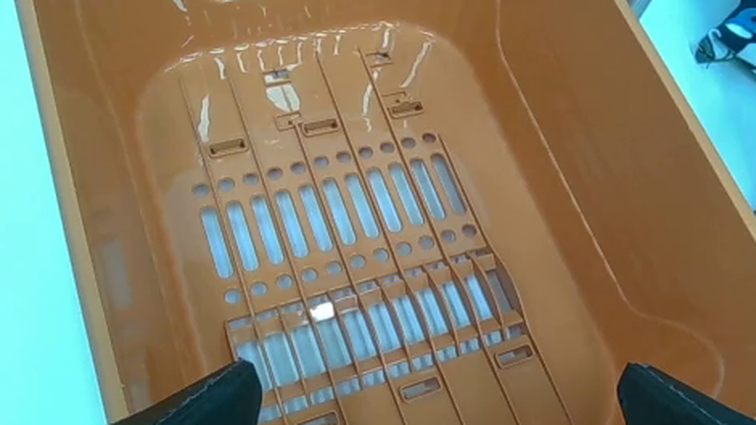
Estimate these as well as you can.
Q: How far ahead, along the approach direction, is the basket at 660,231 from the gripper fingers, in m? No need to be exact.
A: Estimated 0.16 m.
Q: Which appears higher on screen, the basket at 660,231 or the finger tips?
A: In the picture, the basket at 660,231 appears higher than the finger tips.
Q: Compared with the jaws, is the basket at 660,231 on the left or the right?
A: That's right.
